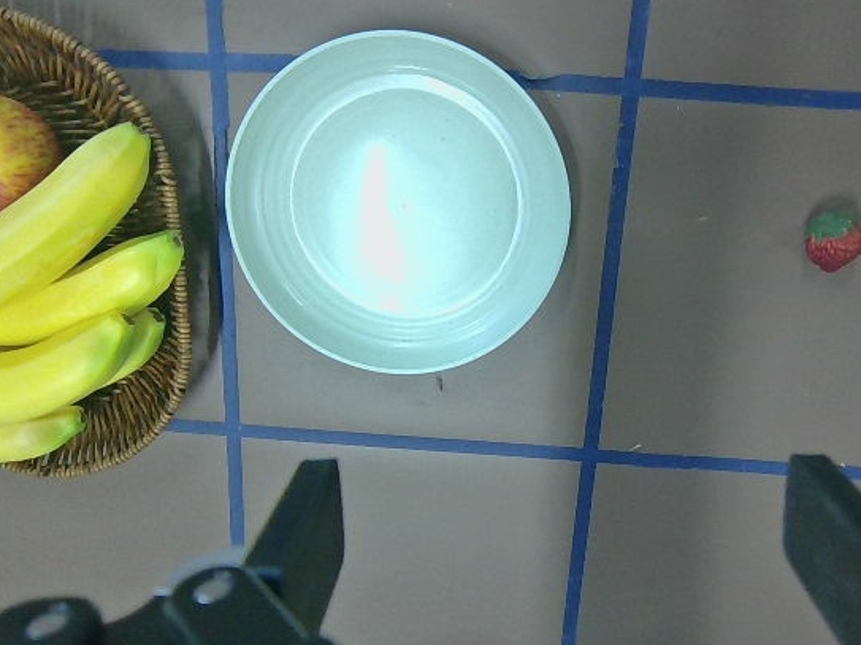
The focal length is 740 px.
Lining up the fingers on the pale mint plate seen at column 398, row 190 means moving them 8.3 centimetres to the left and 3.9 centimetres up.
